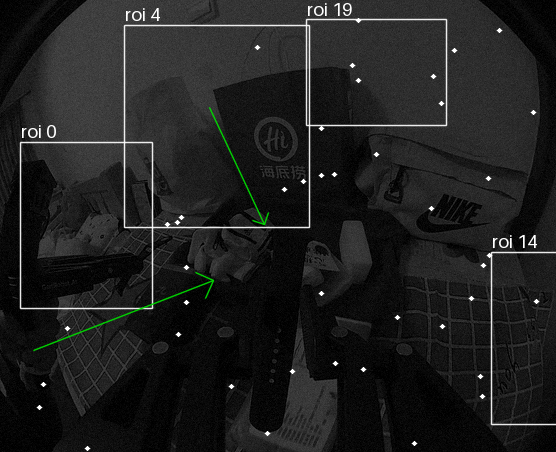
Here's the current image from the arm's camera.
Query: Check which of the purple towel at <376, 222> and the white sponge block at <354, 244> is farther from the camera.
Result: purple towel
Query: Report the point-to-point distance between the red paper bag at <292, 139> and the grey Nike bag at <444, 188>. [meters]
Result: 0.264
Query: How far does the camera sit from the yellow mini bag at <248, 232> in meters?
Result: 0.359
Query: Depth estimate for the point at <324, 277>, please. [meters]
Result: 0.277
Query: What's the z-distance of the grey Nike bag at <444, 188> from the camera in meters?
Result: 0.254
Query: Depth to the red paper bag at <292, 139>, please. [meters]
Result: 0.334
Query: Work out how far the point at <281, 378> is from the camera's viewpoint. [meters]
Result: 0.099
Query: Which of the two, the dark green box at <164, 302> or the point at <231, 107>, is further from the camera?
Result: point at <231, 107>
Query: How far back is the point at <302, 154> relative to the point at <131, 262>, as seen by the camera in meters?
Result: 0.174
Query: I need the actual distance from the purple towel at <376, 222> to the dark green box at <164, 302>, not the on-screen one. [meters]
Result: 0.341
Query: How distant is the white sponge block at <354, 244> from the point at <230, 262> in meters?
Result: 0.188
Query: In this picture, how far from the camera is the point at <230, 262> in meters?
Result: 0.324
